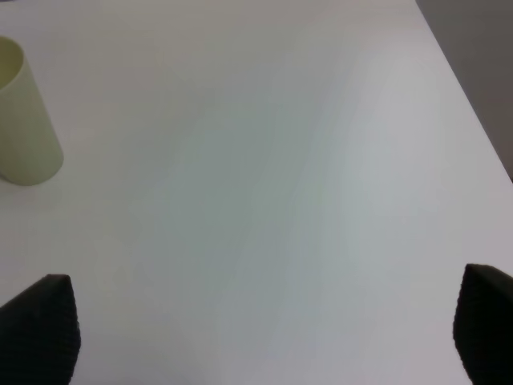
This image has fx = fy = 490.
How far in front of the end effector tip, along its axis, is the pale green cup @ <29, 120>? A rough figure will do. Say it as you would aloud. twenty-eight centimetres
Left or right: which way must the jaws travel to line up with the pale green cup @ <29, 120>? left
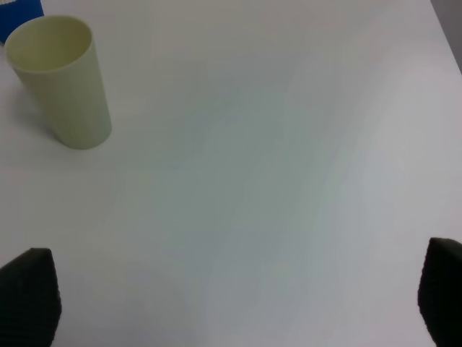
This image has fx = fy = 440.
How far in front of the end effector tip, along its axis, is the paper cup @ <73, 97>? A rough figure will do. Say it as you would aloud. twenty-nine centimetres
Left or right: which way must the jaws travel to line up with the pale green cup @ <61, 82>? left
